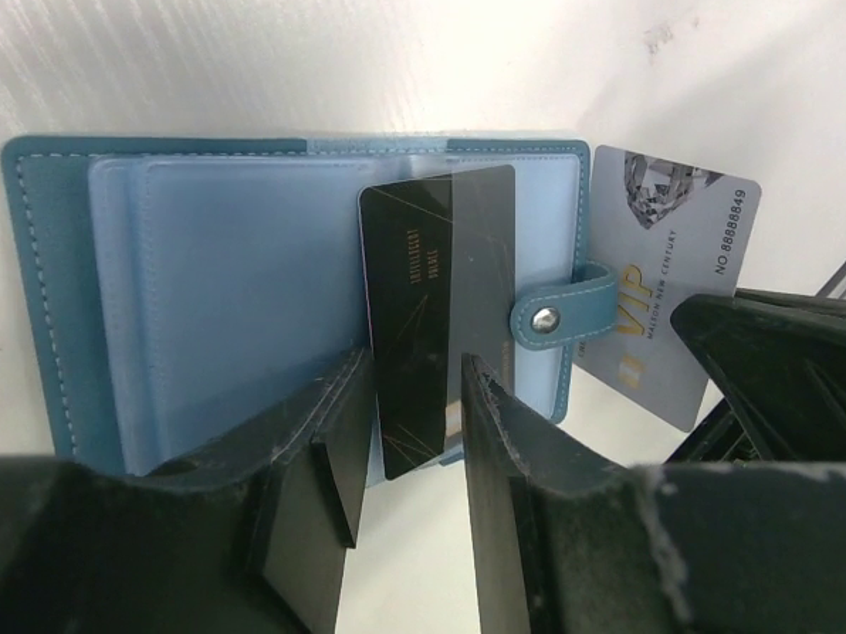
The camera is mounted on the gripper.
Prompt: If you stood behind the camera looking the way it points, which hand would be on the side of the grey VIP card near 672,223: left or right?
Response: right

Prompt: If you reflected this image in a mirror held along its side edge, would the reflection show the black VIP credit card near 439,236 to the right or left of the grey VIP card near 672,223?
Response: right

